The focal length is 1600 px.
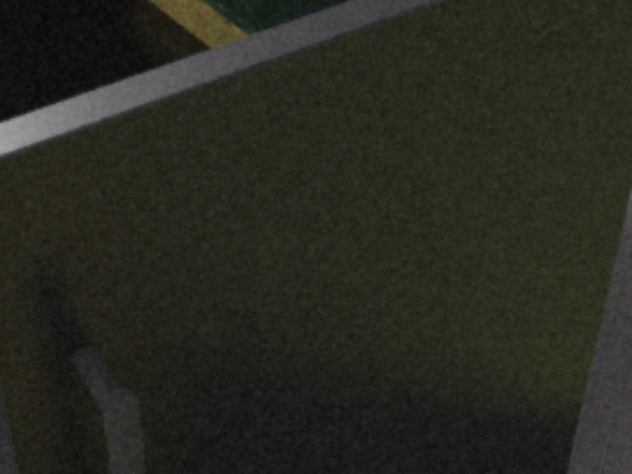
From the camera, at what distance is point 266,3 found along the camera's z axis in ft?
2.27

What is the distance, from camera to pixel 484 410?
67.0 centimetres

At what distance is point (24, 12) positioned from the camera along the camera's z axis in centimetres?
73.2

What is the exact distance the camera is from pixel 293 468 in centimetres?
62.7

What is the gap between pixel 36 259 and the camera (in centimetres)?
47.2

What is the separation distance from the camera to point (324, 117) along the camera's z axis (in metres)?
0.49

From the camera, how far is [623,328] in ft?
2.74

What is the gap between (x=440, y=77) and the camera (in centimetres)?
50.9
